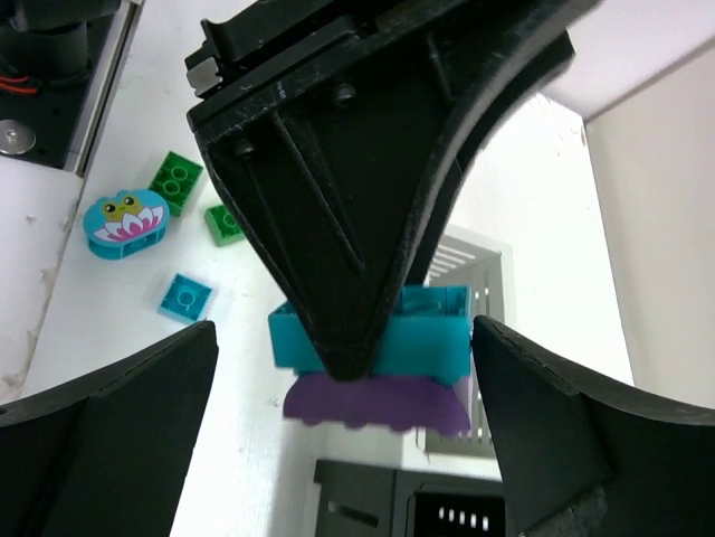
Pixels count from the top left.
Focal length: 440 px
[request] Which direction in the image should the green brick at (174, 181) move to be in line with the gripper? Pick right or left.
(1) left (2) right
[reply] (2) right
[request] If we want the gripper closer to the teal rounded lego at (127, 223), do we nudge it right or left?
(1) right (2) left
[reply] (2) left
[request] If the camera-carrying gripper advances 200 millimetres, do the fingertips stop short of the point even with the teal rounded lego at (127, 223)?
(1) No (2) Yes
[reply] (1) No
